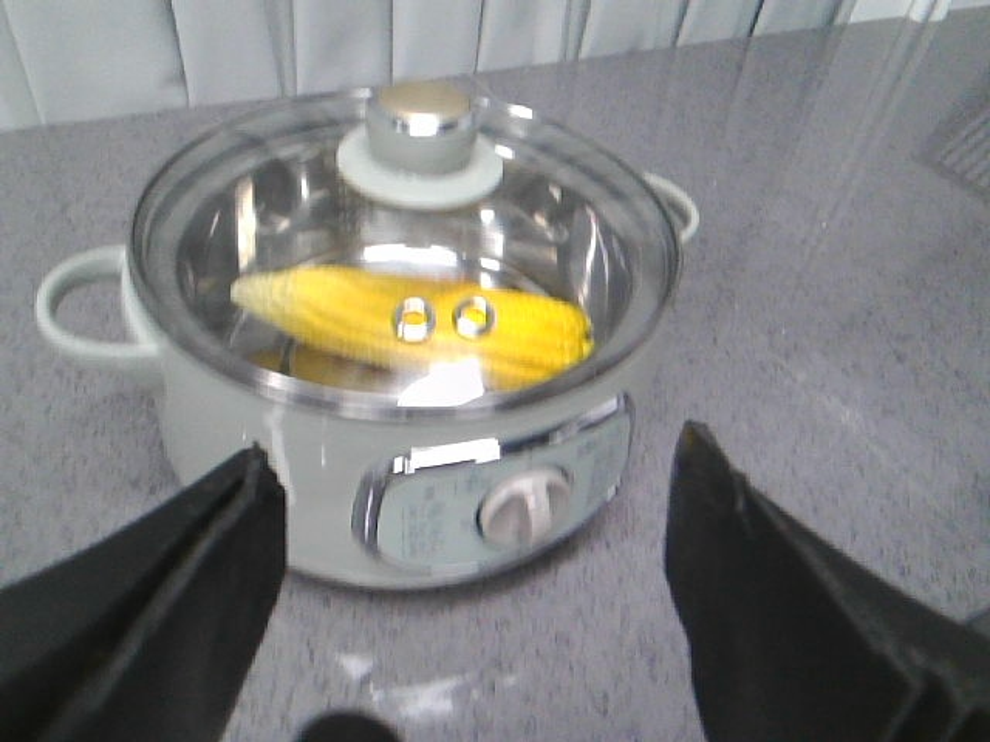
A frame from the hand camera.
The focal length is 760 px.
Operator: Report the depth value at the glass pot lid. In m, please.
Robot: 0.304 m.
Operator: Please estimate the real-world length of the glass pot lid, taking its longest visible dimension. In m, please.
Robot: 0.227 m.
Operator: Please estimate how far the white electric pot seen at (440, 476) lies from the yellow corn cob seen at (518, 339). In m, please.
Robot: 0.100 m.
